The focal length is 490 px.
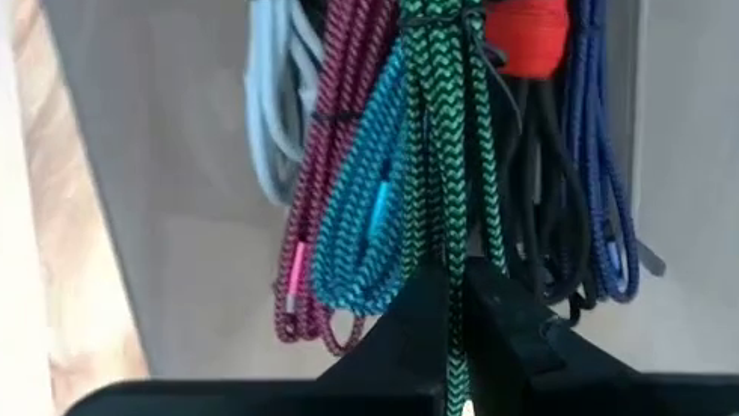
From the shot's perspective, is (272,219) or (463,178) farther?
(272,219)

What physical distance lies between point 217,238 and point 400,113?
10.3 cm

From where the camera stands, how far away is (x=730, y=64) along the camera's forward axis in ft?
0.475

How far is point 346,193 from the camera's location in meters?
0.129

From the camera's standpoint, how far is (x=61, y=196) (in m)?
0.195

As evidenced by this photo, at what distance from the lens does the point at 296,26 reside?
13.5 centimetres

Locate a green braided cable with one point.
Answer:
(442, 98)

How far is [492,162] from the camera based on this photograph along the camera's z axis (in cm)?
11.1

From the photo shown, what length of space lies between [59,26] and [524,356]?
0.612ft

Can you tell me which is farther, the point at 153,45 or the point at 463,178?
the point at 153,45

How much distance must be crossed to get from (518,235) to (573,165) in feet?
0.082

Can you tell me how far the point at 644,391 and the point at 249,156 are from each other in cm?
16.0

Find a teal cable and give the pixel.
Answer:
(365, 204)

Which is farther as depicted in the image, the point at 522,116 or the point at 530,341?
the point at 522,116

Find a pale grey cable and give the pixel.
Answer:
[270, 55]

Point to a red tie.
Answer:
(527, 32)

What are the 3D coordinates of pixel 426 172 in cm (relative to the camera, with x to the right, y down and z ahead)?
(1.3, -0.8, 11.3)

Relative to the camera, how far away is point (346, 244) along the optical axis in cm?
13.0

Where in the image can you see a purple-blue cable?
(608, 174)

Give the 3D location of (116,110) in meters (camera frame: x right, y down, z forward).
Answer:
(-0.090, -0.035, 0.181)

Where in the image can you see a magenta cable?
(326, 143)

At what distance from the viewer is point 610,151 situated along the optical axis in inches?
5.54

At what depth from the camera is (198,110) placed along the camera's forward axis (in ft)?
0.578
